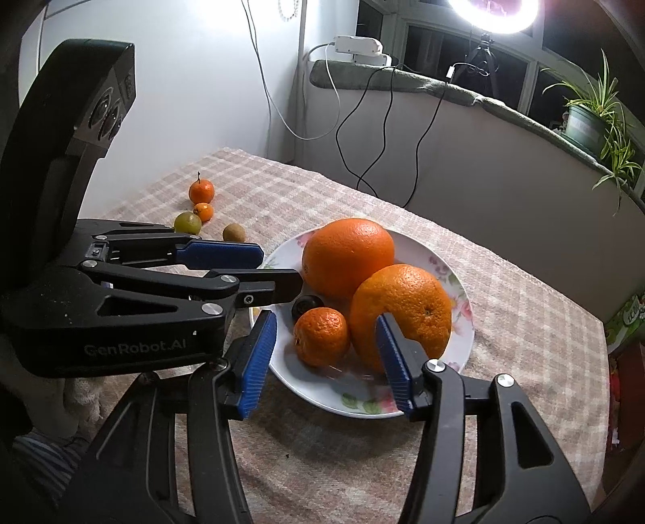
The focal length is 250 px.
Is the point at (150, 175) less than 20 centimeters away from where the picture was taken? Yes or no?
No.
Need depth of the small mandarin located at (321, 335) from the camera. Use cm.
14.0 centimeters, roughly.
Give me the range from the camera to the point at (473, 90). Use cm.
The depth is 43.0 centimeters.
Depth to the point at (348, 111), please. Use cm.
The depth is 53.5 centimeters.
Can you estimate how far the small mandarin located at (321, 335) is from the point at (290, 343)? Use cm.
Close to 3.5 centimeters.
Give me the range from the camera to the point at (290, 343). Use cm.
Somewhere near 16.3 centimeters.
